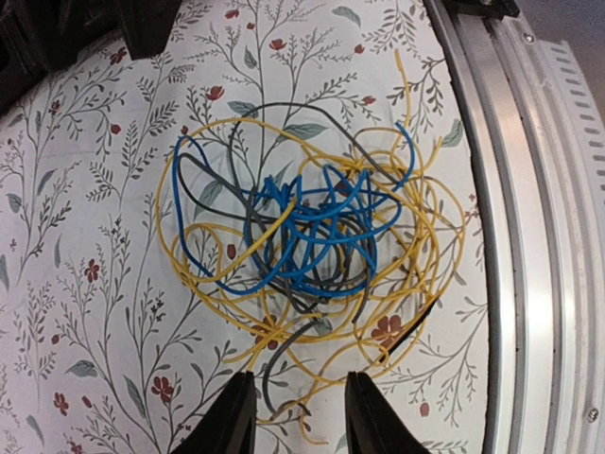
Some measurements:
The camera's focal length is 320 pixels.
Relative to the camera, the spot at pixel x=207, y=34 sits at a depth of 21.3 cm.
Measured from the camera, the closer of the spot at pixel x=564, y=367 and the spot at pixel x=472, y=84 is the spot at pixel x=564, y=367.
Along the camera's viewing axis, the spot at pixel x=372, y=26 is 20.0 cm out.
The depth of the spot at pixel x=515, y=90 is 17.8 cm.
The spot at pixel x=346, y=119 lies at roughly 18.4 cm from the camera.
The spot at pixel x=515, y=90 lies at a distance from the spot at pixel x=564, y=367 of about 18.5 cm.
